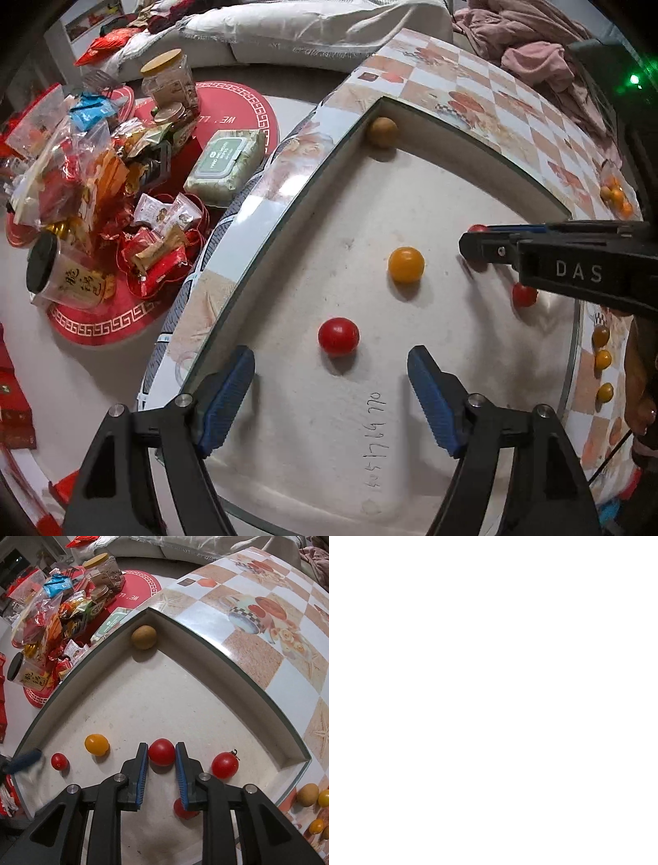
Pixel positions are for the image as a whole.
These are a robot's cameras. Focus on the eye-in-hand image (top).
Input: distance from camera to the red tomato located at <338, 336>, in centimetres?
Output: 11.9
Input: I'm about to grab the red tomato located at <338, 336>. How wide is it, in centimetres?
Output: 2.1
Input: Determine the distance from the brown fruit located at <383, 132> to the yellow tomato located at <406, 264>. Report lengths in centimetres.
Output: 11.2
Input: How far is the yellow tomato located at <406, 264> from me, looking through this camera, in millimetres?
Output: 134
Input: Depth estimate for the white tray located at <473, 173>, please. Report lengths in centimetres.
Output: 18.6
